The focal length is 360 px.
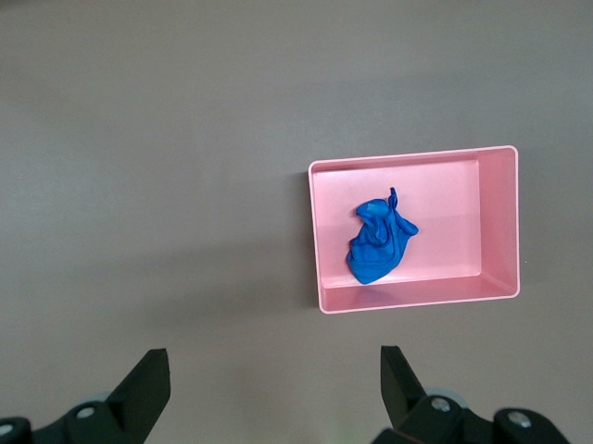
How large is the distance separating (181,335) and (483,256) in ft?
1.901

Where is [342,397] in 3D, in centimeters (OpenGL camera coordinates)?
(8.4, -33.7, -69.1)

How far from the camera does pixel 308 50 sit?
2.000 ft

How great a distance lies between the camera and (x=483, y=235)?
0.646 metres

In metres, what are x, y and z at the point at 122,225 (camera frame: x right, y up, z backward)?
(-0.319, -0.003, -0.646)

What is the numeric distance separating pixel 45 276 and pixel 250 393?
0.443 metres

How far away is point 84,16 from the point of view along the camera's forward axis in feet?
1.975

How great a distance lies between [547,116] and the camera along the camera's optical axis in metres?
0.624

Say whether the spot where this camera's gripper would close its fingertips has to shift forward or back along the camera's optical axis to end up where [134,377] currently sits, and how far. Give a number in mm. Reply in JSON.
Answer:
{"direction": "back", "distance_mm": 40}

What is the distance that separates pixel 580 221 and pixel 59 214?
0.947 meters

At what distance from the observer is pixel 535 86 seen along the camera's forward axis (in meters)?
0.618

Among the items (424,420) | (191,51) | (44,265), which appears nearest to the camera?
(424,420)

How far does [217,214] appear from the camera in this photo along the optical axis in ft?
2.114

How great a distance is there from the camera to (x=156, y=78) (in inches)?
24.19

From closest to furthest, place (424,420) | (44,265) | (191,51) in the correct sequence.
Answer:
(424,420), (191,51), (44,265)

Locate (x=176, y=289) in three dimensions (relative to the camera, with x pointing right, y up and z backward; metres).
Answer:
(-0.226, -0.123, -0.662)

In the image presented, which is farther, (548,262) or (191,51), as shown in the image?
(548,262)

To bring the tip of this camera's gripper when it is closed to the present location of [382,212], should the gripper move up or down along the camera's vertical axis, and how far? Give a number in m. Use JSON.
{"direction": "up", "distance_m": 0.079}

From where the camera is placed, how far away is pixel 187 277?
0.659 m

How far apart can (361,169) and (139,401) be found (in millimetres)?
563

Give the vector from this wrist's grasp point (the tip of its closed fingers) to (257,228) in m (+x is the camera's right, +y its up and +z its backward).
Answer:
(-0.064, 0.050, -0.484)

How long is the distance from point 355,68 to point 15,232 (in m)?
0.677

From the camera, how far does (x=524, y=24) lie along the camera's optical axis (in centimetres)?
60.5

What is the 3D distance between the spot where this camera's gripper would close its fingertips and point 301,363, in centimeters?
55.9

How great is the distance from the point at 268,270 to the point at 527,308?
0.492 m

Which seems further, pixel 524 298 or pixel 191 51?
pixel 524 298

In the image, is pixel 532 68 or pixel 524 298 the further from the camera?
pixel 524 298
